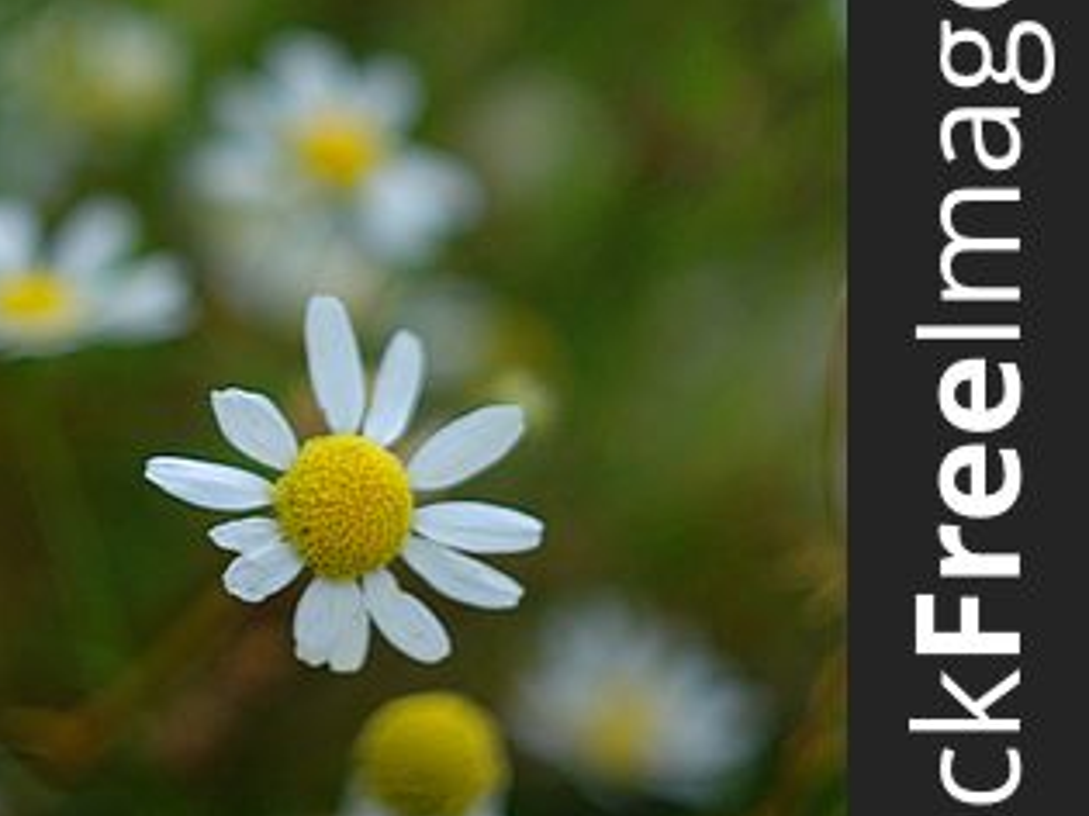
How far does the camera sit from the white petal seen at (337, 364) (inches)? Format: JSON
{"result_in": 9.7}
Would the white daisy flower seen at (357, 503) go between two walls 0.4 in apart? Format: JSON
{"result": false}
What distance separates the white petal seen at (337, 364) from the white daisy flower seen at (357, 503) (inches)? Format: JSON
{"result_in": 0.4}
Estimate the distance between the camera and the white daisy flower seen at (357, 503). [inches] Format: JSON
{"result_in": 9.4}
